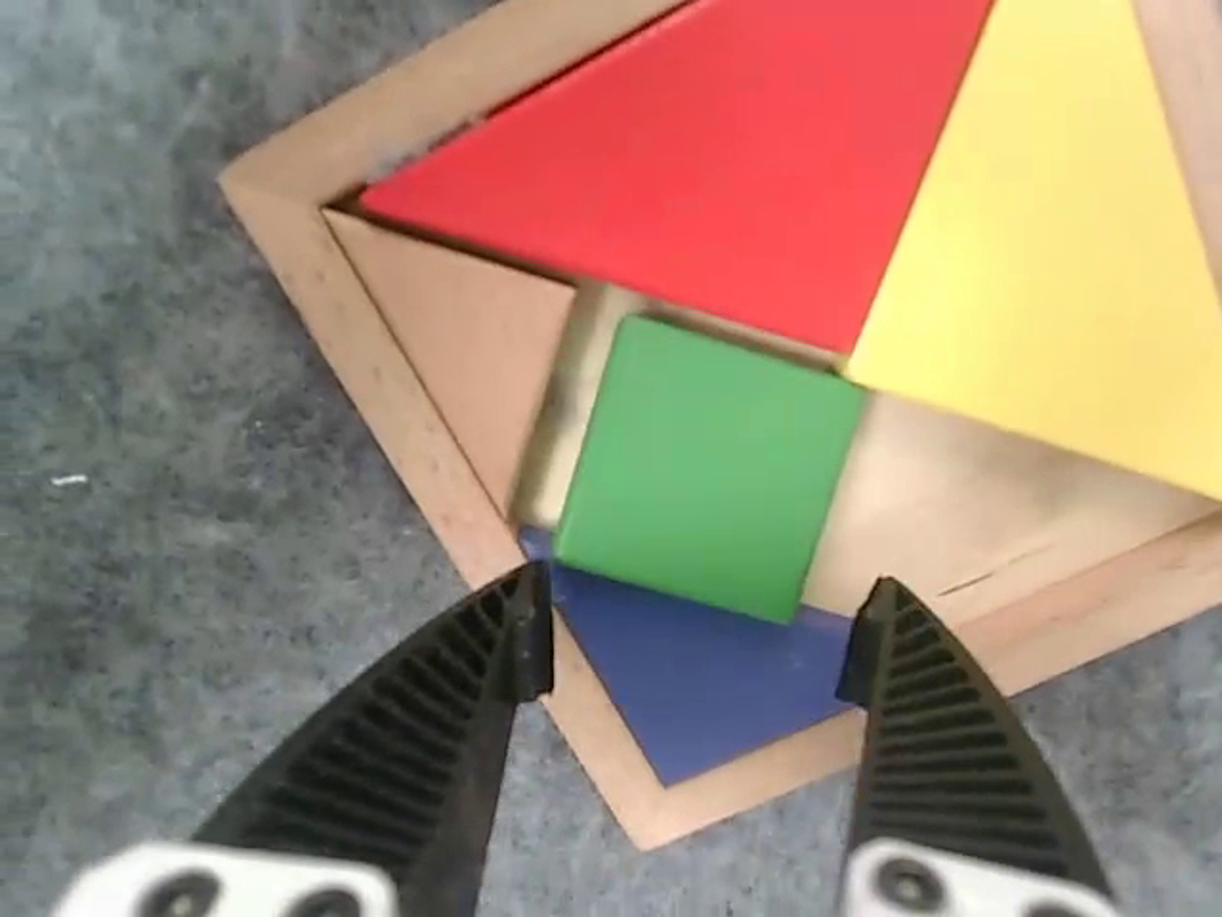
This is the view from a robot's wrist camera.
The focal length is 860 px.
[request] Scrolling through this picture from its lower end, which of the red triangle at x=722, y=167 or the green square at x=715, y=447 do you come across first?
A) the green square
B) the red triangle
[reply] A
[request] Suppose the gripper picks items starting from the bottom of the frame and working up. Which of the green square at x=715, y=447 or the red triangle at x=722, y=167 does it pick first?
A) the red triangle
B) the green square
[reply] B
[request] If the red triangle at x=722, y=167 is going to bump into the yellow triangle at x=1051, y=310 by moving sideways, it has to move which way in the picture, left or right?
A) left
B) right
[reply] B
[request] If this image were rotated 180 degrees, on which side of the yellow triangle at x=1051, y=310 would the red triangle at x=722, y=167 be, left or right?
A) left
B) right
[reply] B
